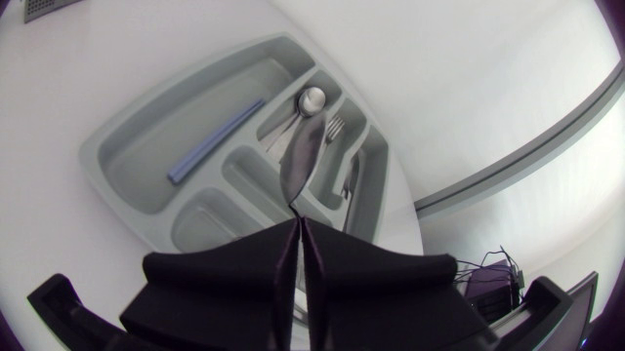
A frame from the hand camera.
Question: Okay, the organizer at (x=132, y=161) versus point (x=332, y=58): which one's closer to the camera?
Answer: the organizer at (x=132, y=161)

